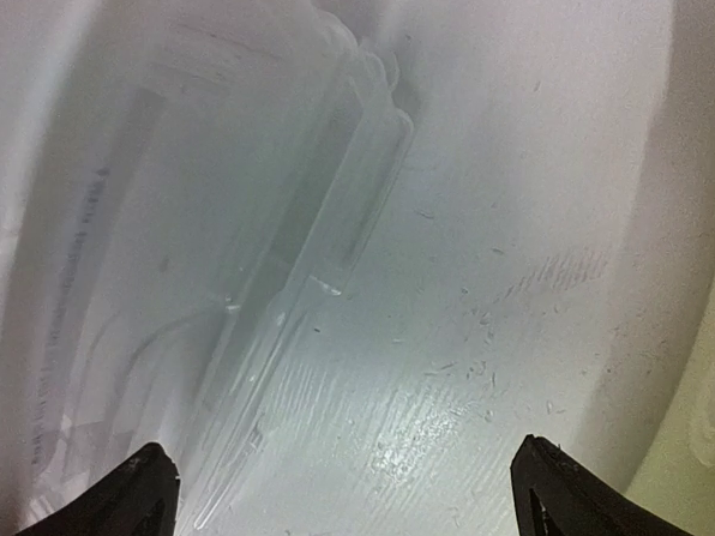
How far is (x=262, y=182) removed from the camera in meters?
0.172

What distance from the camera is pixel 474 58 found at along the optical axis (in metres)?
0.151

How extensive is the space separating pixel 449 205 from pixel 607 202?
6.6 cm

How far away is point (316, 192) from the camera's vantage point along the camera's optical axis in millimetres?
167

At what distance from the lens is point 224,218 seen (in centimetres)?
17.6

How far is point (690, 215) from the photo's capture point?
136mm

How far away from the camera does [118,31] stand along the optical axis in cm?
17.8

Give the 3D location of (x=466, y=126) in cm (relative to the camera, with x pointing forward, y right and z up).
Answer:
(15.4, 4.3, 5.6)

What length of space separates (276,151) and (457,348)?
11.2 centimetres

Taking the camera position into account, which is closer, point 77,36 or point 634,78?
point 634,78

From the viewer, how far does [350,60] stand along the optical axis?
0.161 m

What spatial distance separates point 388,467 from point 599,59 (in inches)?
7.87

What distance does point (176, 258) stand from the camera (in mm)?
180

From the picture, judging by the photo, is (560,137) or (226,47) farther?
(226,47)

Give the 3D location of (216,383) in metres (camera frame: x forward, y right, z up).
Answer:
(0.181, -0.066, -0.054)

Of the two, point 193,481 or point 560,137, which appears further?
point 193,481

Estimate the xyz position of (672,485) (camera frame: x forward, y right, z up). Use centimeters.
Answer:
(14.0, 15.3, -10.5)

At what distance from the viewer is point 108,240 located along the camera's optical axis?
18.1 cm

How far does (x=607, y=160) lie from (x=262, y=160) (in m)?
0.146

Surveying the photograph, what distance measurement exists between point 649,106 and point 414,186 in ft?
0.366

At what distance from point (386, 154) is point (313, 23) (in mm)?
72
